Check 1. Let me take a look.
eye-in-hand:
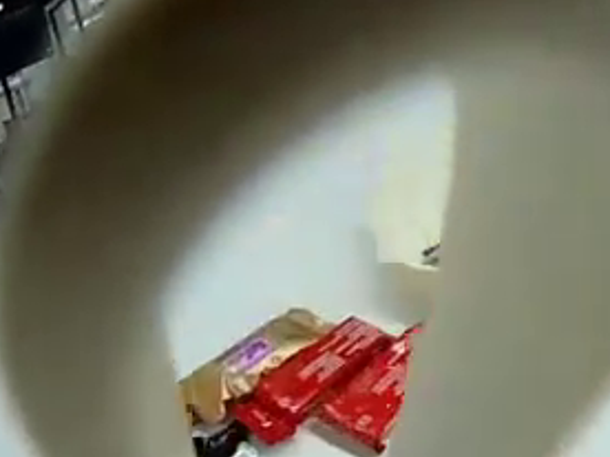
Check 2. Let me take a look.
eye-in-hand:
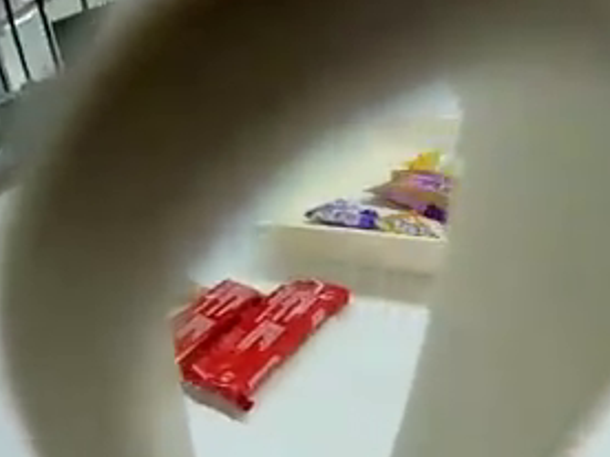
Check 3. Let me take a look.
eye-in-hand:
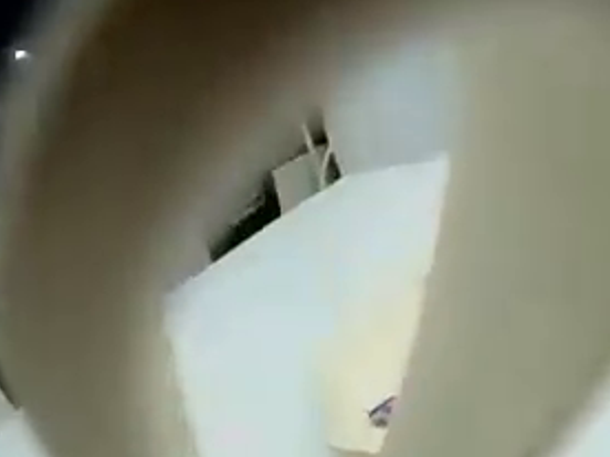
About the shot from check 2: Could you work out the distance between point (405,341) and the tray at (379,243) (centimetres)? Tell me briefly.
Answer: I'd say 5.4 cm.
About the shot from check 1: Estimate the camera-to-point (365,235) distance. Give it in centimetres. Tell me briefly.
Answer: 36.6 cm or so.
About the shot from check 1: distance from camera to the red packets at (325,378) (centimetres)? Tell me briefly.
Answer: About 21.2 cm.
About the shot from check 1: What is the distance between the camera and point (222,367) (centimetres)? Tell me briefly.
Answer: Roughly 22.9 cm.
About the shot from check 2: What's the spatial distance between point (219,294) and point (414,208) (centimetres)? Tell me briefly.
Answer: ~12.9 cm
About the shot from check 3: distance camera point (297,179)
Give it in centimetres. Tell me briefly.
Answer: Depth: 266.8 cm.
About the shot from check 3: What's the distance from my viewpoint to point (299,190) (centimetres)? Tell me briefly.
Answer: Approximately 266.0 cm.
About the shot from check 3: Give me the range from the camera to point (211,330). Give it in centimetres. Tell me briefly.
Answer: About 58.4 cm from the camera.
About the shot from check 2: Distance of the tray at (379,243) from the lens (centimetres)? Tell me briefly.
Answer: About 24.3 cm from the camera.
